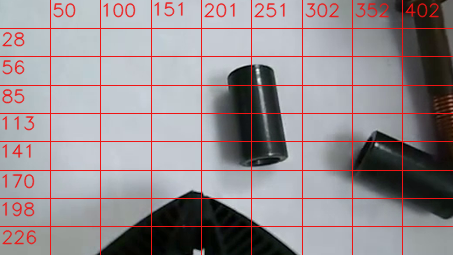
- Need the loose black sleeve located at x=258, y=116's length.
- ~40 mm
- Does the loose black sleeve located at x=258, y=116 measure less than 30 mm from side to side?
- yes
